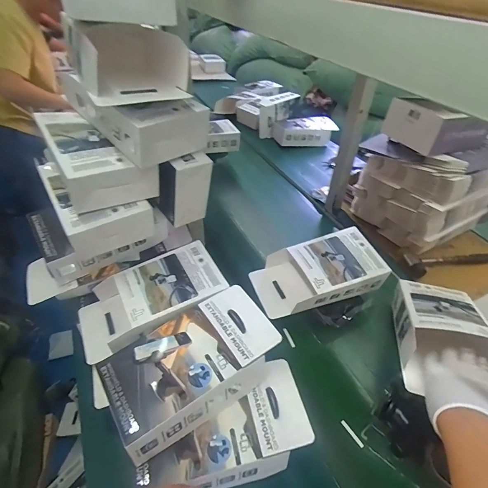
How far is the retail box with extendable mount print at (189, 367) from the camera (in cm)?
47.6
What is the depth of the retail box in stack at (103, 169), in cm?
51.2
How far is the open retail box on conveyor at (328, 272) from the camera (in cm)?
64.8
